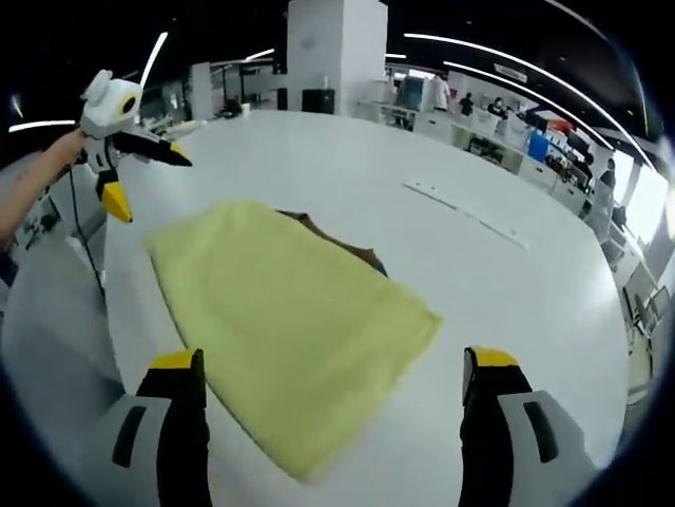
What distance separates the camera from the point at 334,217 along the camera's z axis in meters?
0.343

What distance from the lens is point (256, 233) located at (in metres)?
0.300

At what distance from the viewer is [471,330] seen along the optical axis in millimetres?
201

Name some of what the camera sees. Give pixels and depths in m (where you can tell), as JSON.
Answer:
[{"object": "white pillar", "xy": [327, 53]}, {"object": "table", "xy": [496, 306], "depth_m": 0.221}, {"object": "brown template", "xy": [365, 256], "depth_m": 0.271}]

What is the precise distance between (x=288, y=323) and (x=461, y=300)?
197 mm

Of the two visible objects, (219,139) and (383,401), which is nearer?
(383,401)

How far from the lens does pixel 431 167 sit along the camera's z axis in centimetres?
54.6

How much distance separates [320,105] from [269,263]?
263.9 cm

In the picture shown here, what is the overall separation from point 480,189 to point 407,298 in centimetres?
44.6

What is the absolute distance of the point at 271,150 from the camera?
0.594 m

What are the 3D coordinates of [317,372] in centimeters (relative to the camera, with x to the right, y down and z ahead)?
(-1.3, 9.9, 17.0)

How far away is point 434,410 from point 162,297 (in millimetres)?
315

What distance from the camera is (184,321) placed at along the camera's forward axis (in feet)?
0.637

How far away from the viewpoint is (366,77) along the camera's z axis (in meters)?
2.277

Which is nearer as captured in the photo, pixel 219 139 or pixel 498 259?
pixel 498 259

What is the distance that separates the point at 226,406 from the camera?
140 millimetres

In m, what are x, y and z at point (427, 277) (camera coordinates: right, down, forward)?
(0.116, 0.028, 0.258)

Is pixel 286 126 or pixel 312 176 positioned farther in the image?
pixel 286 126
